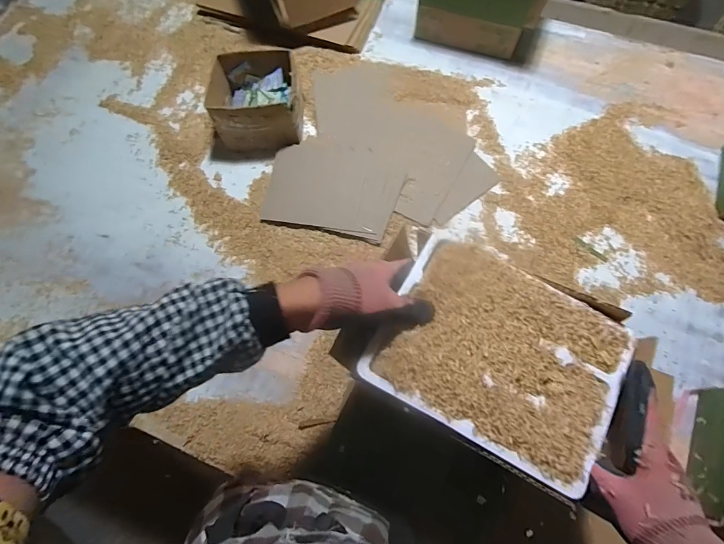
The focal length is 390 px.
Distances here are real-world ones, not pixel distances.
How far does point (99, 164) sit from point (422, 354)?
0.884 metres

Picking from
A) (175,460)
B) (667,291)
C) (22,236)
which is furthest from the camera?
(22,236)

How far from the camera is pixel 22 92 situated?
984 millimetres

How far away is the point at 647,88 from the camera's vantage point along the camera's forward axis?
93.9cm

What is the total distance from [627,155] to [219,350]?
897 millimetres

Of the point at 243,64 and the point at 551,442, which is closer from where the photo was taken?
the point at 551,442

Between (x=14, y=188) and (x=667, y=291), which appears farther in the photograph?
(x=14, y=188)

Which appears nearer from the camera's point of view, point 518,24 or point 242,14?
point 518,24

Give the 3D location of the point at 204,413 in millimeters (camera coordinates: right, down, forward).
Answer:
(-267, 240, 670)

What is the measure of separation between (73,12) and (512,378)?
1475 millimetres

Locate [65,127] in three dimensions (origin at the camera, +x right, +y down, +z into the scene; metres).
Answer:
(-0.719, -0.349, 0.955)

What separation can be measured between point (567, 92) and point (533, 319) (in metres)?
0.760

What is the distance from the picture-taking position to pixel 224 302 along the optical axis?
0.318 meters

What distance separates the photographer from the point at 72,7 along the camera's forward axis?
113.4cm

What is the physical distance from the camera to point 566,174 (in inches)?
32.88

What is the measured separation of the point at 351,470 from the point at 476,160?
25.81 inches

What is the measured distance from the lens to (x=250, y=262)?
2.563 ft

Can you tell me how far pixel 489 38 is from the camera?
930mm

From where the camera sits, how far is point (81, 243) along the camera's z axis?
32.08 inches

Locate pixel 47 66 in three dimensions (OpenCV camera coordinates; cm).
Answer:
(-83.0, -54.1, 103.9)

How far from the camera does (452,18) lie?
36.62 inches

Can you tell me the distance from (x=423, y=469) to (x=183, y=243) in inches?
24.46

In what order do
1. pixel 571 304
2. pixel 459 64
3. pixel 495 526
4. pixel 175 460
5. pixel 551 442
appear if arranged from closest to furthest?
pixel 551 442 < pixel 571 304 < pixel 495 526 < pixel 175 460 < pixel 459 64
